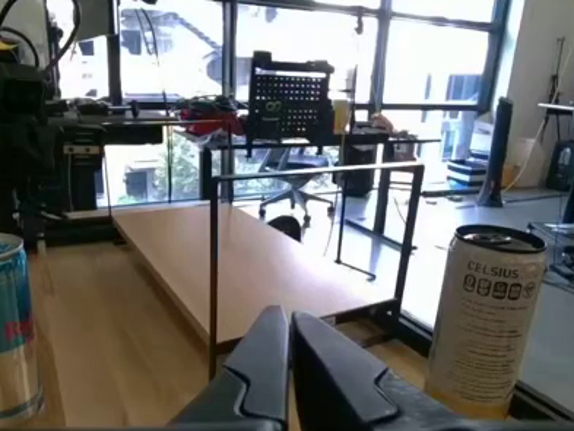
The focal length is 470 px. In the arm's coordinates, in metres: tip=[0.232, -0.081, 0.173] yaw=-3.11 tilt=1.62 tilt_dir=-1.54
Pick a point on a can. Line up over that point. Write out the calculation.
Can: at (494, 275)
Going straight down, the gripper lands: below the picture
Error right in the picture ~ 0.136 m
Error up in the picture ~ 0.167 m
Picture right, in the arm's axes = (cos(yaw), sin(yaw)) = (cos(-3.11), sin(-3.11)) = (-1.000, -0.032)
Picture up, in the arm's axes = (-sin(yaw), cos(yaw)) = (0.032, -1.000)
Move = error right * picture right + error up * picture up = 0.136 * (-1.000, -0.032) + 0.167 * (0.032, -1.000) = (-0.131, -0.171) m
Target = tip + move = (0.232, -0.081) + (-0.131, -0.171) = (0.101, -0.252) m
Length of the move = sqrt((-0.131)**2 + (-0.171)**2) = 0.215 m
Lined up to begin with (within 0.02 m)? 0.215 >= 0.02, so no
